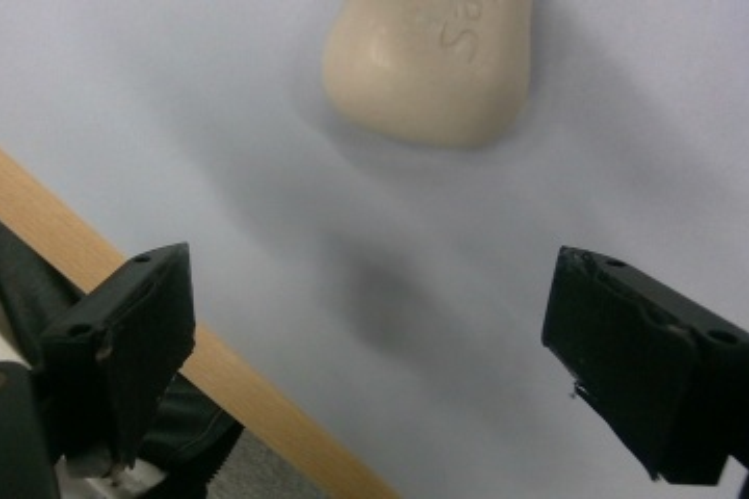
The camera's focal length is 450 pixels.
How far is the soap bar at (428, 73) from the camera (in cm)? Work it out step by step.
Physical size ≈ 4.9 cm
Edge pixels: (323, 73), (527, 73)
Size in the image = 527 − 323 = 204 px
Depth = focal length × physical size ÷ size in the image = 450 × 4.9 ÷ 204 = 10.8 cm
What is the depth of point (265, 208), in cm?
14.4
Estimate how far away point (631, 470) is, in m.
0.16
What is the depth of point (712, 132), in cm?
13.0
